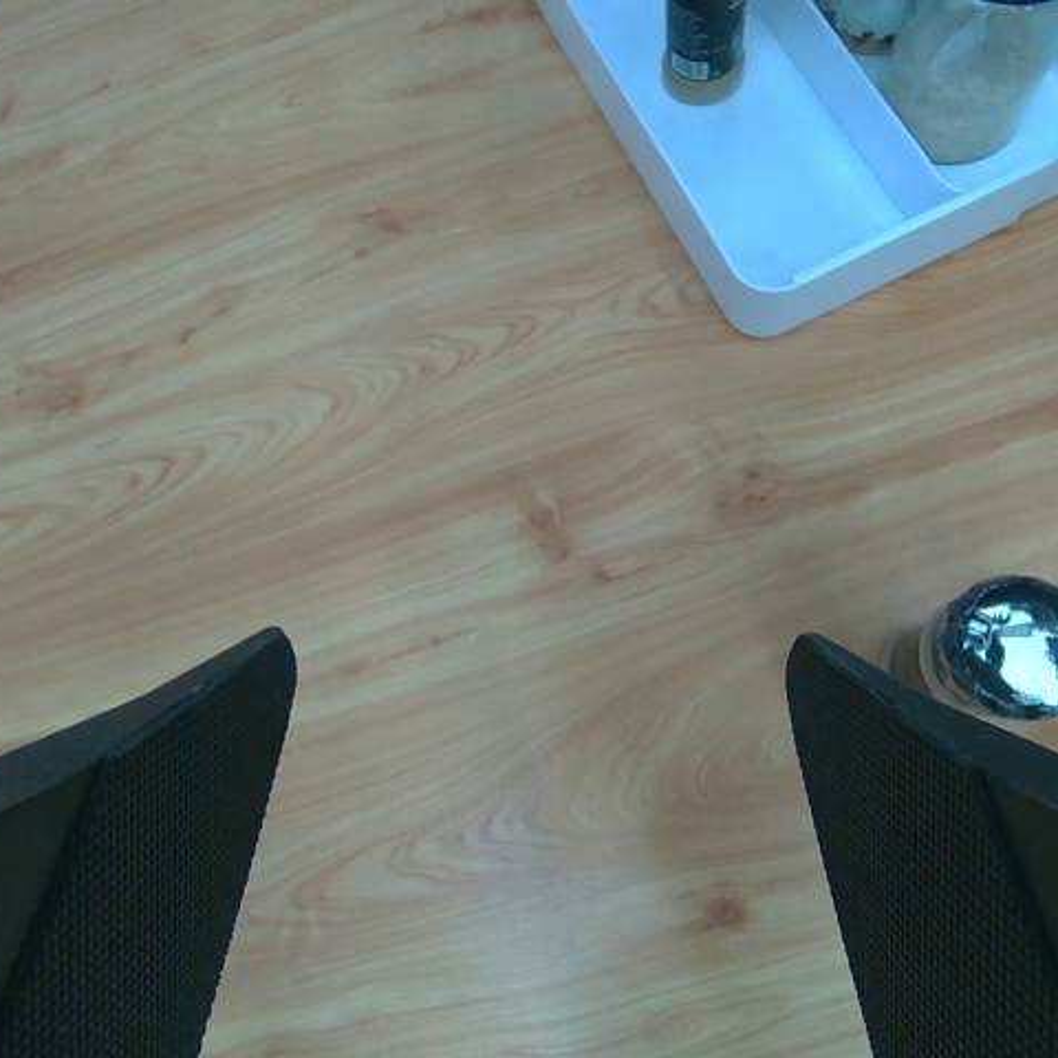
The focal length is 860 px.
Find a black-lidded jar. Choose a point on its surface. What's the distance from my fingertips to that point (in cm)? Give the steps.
Where the fingertips would meet: pixel (539, 654), depth ≈ 14.9 cm
Black-lidded jar: pixel (695, 87), depth ≈ 41.0 cm
Forward = object depth - fingertip depth = 41.0 - 14.9 = 26.1 cm
Right of the fingertips ≈ 7.3 cm
Down from the fingertips ≈ -23.6 cm
Straight-line distance = sqrt(forward^2 + right^2 + down^2) = sqrt(26.1^2 + 7.3^2 + (-23.6)^2) = 35.9 cm
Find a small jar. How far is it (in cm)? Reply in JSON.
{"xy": [968, 67], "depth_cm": 33.8}
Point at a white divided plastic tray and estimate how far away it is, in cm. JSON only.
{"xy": [803, 199], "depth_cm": 39.7}
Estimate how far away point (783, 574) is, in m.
0.36
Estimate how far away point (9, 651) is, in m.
0.40
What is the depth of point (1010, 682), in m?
0.24
